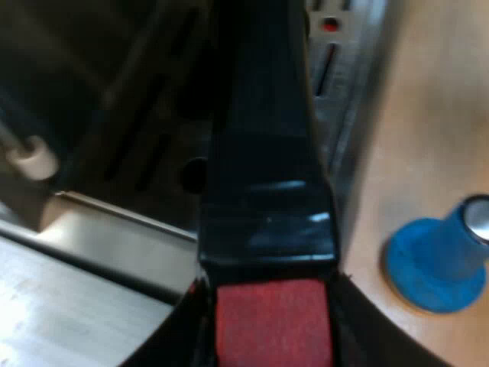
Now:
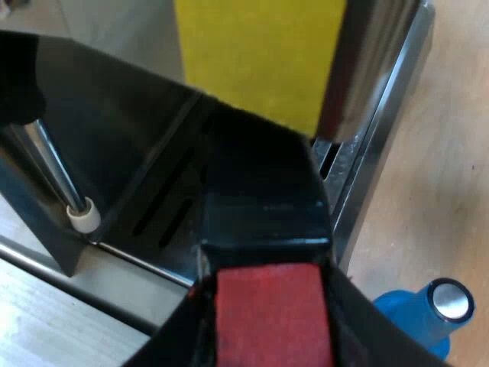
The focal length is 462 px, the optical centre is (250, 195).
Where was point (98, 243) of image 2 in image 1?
[63, 194]
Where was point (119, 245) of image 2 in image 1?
[90, 194]
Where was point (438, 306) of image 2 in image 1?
[473, 228]
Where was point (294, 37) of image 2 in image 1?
out of view
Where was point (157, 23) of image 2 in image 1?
out of view
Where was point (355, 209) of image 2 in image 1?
[365, 128]
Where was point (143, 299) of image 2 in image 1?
[123, 253]
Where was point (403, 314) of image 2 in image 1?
[429, 243]
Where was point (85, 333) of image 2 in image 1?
[60, 298]
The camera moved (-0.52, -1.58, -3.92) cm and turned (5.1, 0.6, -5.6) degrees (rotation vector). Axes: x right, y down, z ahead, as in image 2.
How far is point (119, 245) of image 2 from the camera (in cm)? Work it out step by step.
Match in image 1: (90, 194)
Lens distortion: small
Corrected for the turn = (90, 194) rotated by (-5.1, -0.6, 5.6) degrees = (83, 219)
Parallax in x = 83 − 119 = -36 px
Pixels from centre = 83 − 250 = -167 px
Depth = (focal length × move right − pixels from centre × move ahead) ÷ parallax = (462 × (-0.52) − (-167) × (-3.92)) ÷ (-36) = (-240.24 − 654.64) ÷ (-36) = -894.88 ÷ (-36) = 24.9 cm
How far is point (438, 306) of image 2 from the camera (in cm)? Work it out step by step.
Match in image 1: (473, 228)
Lens distortion: small
Corrected for the turn = (473, 228) rotated by (-5.1, -0.6, 5.6) degrees = (463, 291)
Parallax in x = 463 − 438 = 25 px
Pixels from centre = 463 − 250 = 213 px
Depth = (focal length × move right − pixels from centre × move ahead) ÷ parallax = (462 × (-0.52) − 213 × (-3.92)) ÷ 25 = (-240.24 − (-834.96)) ÷ 25 = 594.72 ÷ 25 = 23.8 cm
